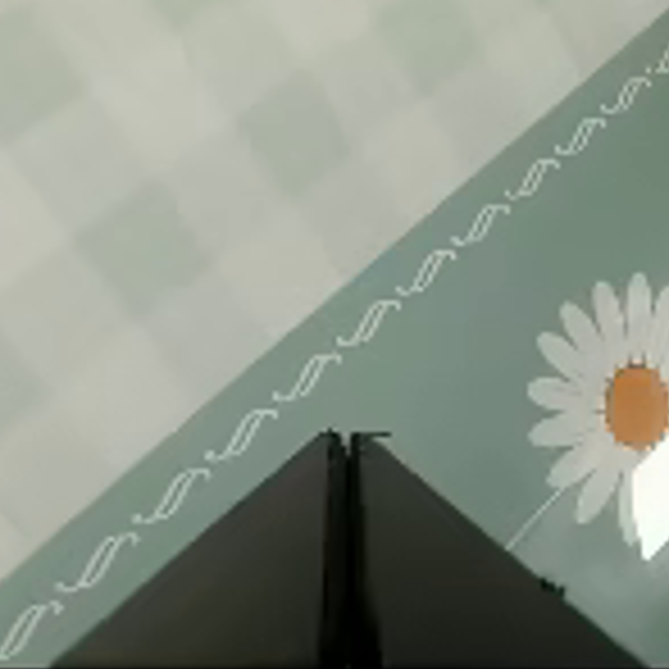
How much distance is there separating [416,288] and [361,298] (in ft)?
0.08

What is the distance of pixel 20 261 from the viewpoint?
1.254 ft

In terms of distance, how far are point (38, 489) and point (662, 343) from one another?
285 mm

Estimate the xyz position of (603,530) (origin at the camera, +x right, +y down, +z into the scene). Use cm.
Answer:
(11.8, 8.6, 48.1)

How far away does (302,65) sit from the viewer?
0.43 metres

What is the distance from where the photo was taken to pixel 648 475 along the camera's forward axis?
494 mm

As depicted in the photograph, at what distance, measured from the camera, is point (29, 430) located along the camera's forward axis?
38.1 centimetres

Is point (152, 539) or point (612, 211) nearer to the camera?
point (152, 539)

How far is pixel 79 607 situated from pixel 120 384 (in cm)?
7.8

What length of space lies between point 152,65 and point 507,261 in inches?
6.68

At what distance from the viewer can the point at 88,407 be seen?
39.0 centimetres

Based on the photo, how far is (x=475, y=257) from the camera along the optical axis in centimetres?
46.2

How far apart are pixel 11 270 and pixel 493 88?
8.63 inches

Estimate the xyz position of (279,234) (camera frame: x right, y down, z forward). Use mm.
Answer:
(-21, -39, 424)

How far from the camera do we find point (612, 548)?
0.48 meters

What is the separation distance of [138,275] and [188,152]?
5.1 centimetres

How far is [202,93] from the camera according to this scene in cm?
41.3

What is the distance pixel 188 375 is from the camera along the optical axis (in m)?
0.41

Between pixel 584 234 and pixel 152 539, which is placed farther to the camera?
pixel 584 234

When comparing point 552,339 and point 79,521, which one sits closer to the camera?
point 79,521

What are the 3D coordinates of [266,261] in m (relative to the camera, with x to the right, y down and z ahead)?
(-0.026, -0.028, 0.421)
